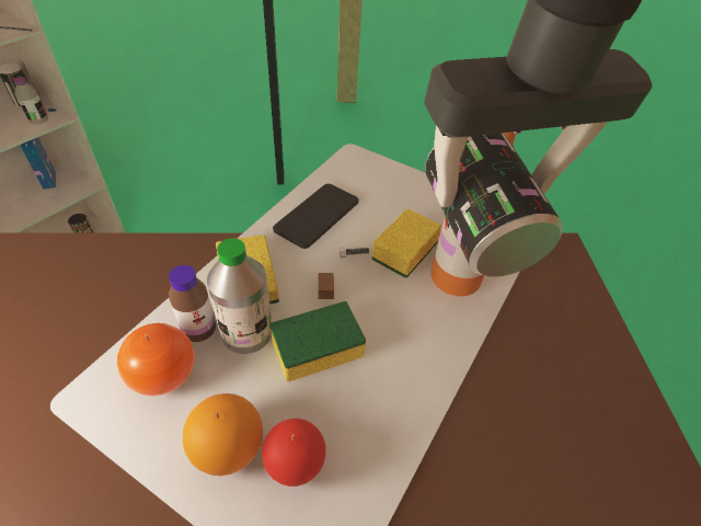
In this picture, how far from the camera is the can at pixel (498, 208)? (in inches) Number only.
14
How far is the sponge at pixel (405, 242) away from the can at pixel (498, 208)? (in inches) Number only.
15
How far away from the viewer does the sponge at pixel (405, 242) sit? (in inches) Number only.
28
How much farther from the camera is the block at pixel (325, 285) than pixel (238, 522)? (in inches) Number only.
7
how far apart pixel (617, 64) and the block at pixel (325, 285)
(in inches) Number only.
18
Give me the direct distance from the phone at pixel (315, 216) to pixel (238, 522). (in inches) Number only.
18
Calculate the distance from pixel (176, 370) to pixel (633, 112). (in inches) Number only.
19
